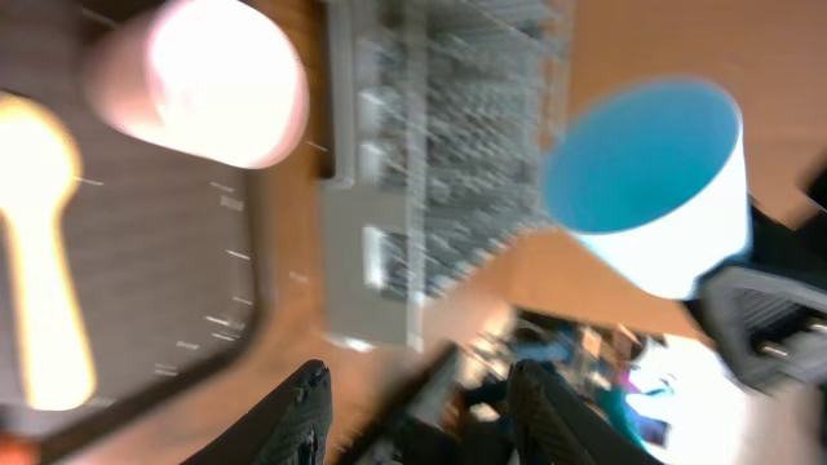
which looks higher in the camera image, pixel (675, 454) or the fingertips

the fingertips

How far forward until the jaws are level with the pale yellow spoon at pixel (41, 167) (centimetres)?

approx. 12.4 centimetres

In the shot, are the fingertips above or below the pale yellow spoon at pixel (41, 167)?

below

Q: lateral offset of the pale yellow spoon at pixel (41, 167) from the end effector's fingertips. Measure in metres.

left by 0.182 metres

